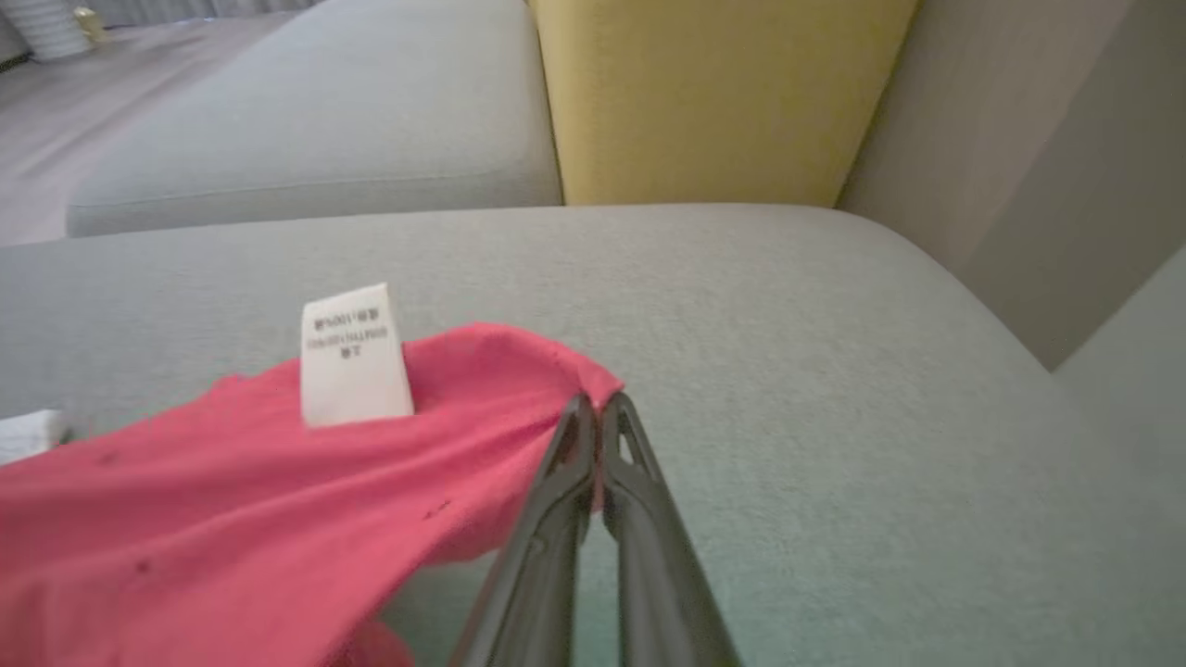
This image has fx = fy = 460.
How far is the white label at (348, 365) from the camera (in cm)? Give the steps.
Actual span ≈ 3.1 cm
Endpoints: (334, 297), (360, 421)
Span in the image = √((360 - 334)² + (421 - 297)²) = 127 px
Distance from the camera = focal length × actual span / span in the image = 460 × 3.1 / 127 = 11.2 cm
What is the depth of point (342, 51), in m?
0.686
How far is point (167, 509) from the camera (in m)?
0.121
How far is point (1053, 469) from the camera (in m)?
0.208
